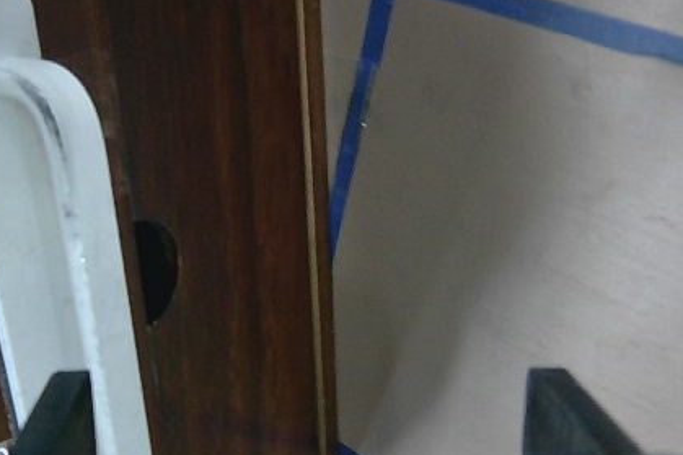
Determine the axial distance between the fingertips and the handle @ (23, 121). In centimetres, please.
5.0 centimeters
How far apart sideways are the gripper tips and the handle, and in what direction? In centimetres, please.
left by 7.2 centimeters
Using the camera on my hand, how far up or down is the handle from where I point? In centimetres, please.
up by 5.0 centimeters
